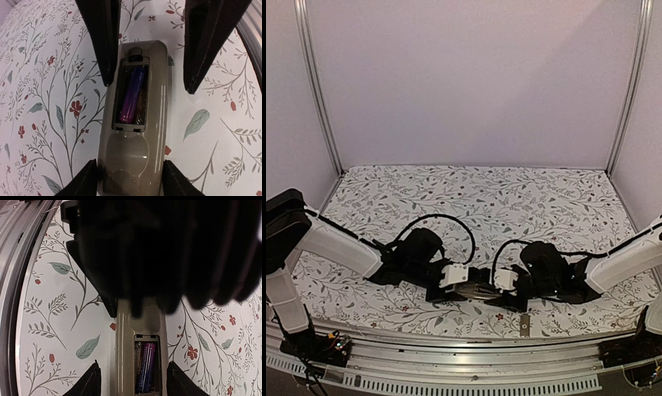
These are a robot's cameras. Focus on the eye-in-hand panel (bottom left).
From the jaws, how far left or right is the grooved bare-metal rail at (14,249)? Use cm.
17.5 cm to the left

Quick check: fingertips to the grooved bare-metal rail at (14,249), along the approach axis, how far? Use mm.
Around 103 mm

